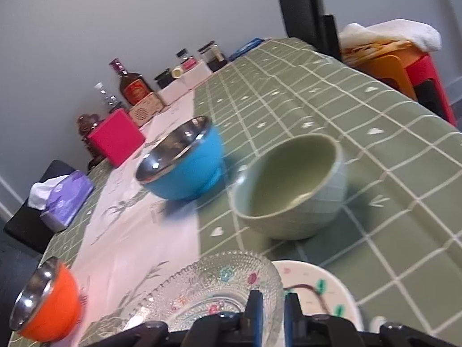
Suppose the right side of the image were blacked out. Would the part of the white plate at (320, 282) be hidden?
yes
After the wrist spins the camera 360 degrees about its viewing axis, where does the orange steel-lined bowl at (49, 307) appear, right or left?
left
